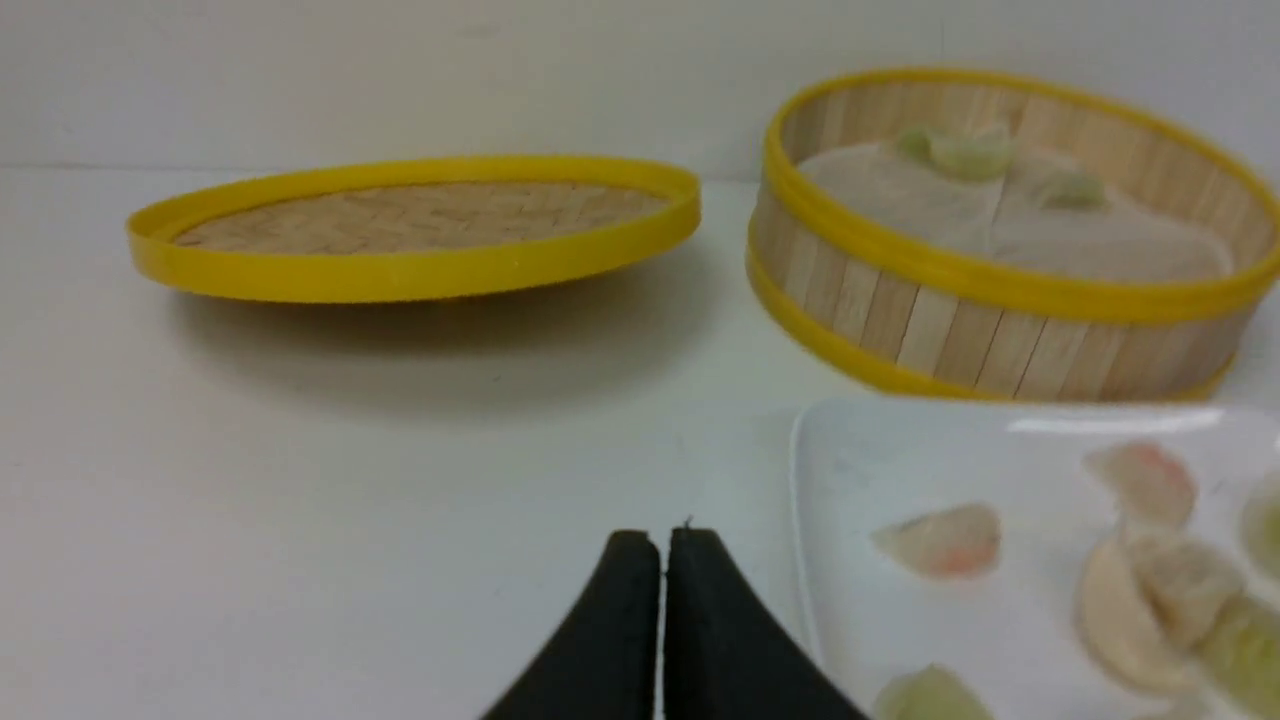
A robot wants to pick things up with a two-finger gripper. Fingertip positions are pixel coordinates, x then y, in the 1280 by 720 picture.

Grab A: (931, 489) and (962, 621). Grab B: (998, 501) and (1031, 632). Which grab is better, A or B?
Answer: A

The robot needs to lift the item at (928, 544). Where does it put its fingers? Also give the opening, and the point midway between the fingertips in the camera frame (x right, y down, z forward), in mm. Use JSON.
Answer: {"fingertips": [[935, 510], [952, 593]], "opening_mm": 43, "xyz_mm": [114, 68, 345]}

